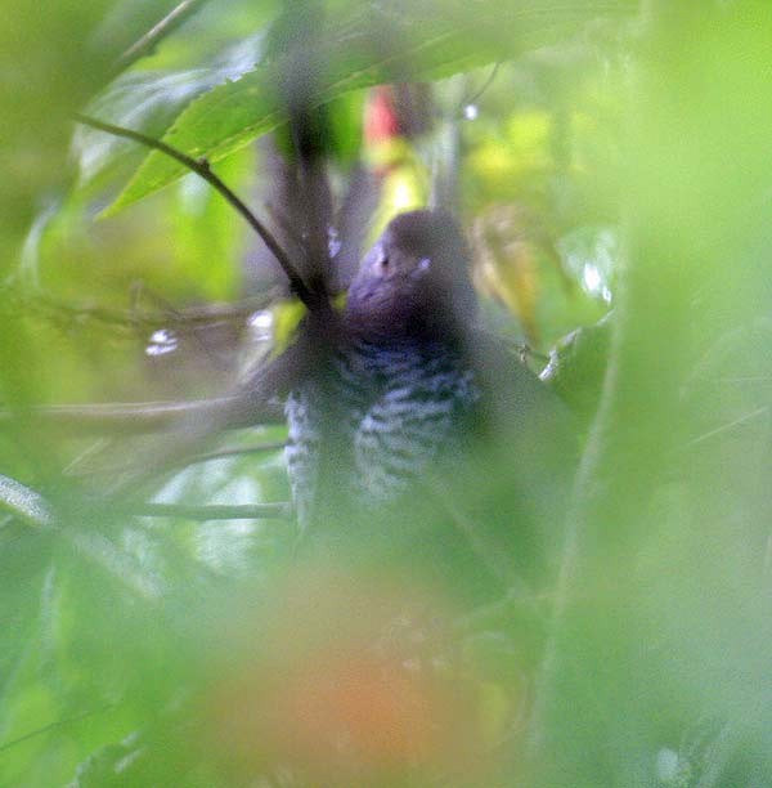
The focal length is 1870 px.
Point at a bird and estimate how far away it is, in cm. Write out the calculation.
Pixel: (422, 415)
Opposite edges: (381, 234), (453, 564)
Span in pixels = √((453 − 381)² + (564 − 234)²) = 338 px
Real span ≈ 13.0 cm
Distance from the camera = focal length × real span / span in pixels = 1870 × 13.0 / 338 = 71.9 cm
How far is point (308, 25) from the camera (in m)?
0.512
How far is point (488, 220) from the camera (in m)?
0.803
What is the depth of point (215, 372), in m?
0.723
